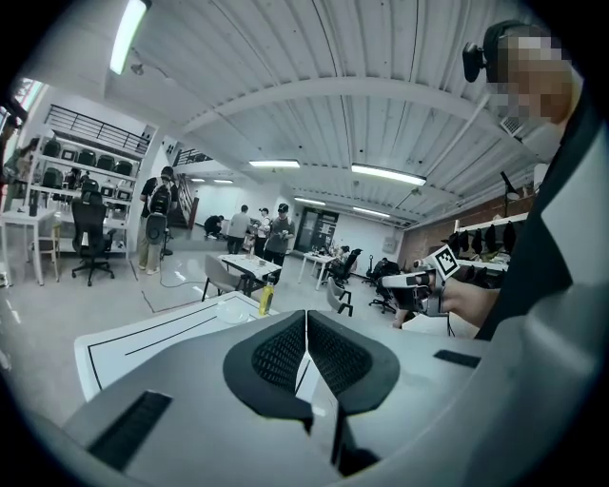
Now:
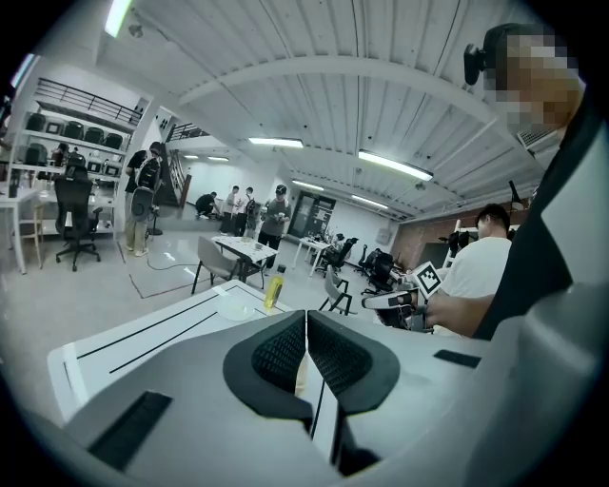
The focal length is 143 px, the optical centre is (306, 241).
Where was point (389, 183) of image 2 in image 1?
[387, 191]
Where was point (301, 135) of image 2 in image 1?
[296, 155]
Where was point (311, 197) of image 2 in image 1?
[315, 212]
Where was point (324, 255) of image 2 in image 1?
[330, 268]
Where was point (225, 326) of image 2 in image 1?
[223, 327]
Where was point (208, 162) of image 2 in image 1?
[214, 184]
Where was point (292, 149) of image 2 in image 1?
[291, 169]
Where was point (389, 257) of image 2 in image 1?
[395, 265]
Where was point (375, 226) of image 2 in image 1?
[380, 236]
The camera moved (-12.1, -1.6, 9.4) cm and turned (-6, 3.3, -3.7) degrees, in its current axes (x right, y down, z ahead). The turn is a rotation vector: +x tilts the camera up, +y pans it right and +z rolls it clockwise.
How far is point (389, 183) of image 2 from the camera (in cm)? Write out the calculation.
Same point in image 1: (387, 191)
Lens distortion: too large to triangulate
Estimated depth ≈ 354.8 cm
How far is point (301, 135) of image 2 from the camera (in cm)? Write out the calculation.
Same point in image 1: (296, 155)
Lens distortion: too large to triangulate
Estimated depth ≈ 280.4 cm
